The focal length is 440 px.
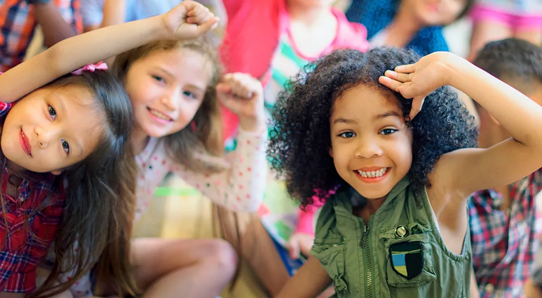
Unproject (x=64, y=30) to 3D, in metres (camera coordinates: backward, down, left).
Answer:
(-1.00, -0.27, 0.47)

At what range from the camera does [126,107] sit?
0.93m

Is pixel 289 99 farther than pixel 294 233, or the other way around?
pixel 294 233

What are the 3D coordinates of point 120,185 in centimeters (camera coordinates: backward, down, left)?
(-98, 8, 34)

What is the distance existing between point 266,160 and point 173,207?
28 centimetres

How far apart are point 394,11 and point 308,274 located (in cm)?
66

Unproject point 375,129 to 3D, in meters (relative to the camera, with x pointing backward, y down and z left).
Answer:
(-0.77, -0.03, -0.18)

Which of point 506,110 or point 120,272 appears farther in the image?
point 120,272

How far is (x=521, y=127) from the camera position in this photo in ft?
2.21

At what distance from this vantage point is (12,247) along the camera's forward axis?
889 mm

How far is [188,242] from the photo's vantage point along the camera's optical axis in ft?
3.55

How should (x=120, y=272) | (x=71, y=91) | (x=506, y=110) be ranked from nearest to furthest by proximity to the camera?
(x=506, y=110) → (x=71, y=91) → (x=120, y=272)

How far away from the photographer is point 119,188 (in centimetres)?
98

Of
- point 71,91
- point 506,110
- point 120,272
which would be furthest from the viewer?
point 120,272

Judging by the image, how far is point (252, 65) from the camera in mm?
1091

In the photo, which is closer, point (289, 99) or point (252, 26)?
point (289, 99)

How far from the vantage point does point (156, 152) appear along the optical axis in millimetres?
1077

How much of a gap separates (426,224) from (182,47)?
0.63 meters

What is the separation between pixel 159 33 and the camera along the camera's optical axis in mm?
912

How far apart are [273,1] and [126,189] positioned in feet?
1.89

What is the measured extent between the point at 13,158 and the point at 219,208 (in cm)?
47

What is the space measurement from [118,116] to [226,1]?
1.33 ft

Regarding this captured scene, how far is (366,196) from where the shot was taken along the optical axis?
2.67 ft
